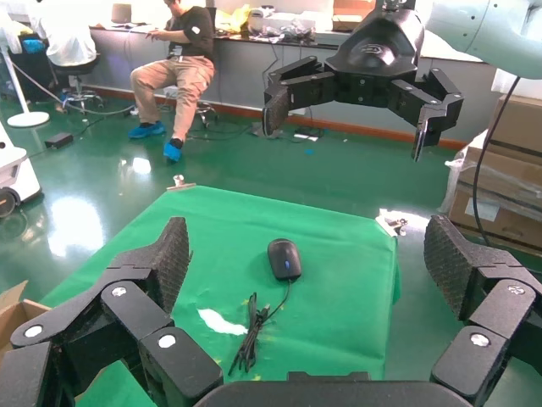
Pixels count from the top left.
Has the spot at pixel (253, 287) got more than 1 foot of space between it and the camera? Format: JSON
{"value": true}
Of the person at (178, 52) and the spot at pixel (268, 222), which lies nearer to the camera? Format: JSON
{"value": "spot at pixel (268, 222)"}
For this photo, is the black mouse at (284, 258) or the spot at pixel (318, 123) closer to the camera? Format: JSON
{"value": "black mouse at (284, 258)"}
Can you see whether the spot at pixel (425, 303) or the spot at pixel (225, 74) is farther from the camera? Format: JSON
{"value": "spot at pixel (225, 74)"}
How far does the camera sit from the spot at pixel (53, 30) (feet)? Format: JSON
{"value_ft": 10.7}
